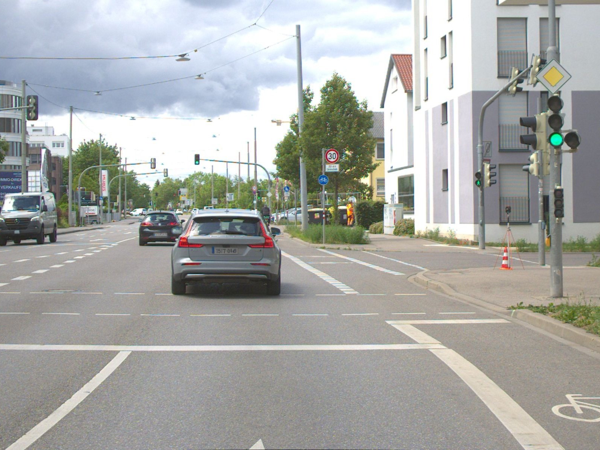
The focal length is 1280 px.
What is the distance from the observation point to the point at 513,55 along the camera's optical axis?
1990 inches

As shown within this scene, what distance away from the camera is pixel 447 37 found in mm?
57311

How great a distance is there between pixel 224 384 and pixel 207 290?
991cm

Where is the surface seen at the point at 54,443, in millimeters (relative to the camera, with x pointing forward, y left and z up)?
(8457, 1615, -1430)

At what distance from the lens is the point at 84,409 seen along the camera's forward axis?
9.85 meters

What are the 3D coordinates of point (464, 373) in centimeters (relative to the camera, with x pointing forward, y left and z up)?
(1212, -155, -139)

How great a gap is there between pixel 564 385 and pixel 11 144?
2495 inches

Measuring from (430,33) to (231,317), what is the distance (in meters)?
45.9

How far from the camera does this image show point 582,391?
429 inches

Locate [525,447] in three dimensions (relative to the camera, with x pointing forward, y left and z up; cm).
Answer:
(837, -147, -144)

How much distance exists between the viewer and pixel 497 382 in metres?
11.4

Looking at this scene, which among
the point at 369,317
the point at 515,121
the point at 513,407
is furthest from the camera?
the point at 515,121

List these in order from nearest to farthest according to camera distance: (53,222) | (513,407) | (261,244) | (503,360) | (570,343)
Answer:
1. (513,407)
2. (503,360)
3. (570,343)
4. (261,244)
5. (53,222)

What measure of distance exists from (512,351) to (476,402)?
375 cm

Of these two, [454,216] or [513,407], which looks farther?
[454,216]

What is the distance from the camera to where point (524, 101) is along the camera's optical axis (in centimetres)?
5057

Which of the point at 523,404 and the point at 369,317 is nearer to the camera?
the point at 523,404

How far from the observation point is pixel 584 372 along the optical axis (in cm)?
1212

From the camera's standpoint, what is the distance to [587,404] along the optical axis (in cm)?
1019

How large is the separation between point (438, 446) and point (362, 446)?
0.55 meters

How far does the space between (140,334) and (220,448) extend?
764cm

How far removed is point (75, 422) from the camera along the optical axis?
9.30 m

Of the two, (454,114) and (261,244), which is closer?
(261,244)
